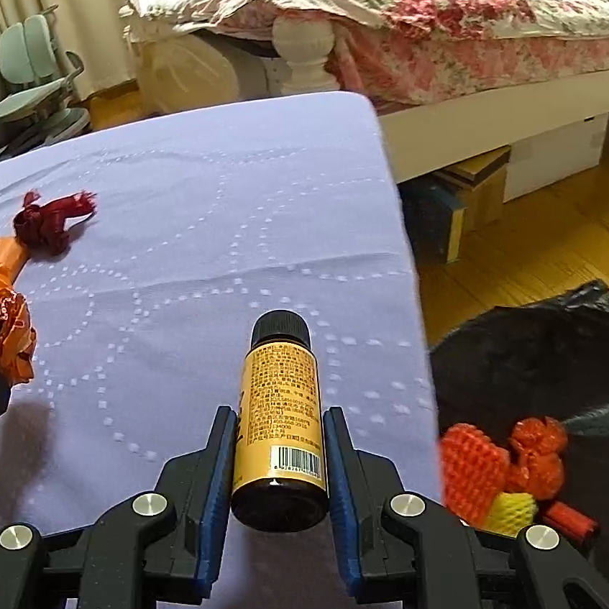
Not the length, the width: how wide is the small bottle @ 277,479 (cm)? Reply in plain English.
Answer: I'd put it at 2.1 centimeters.
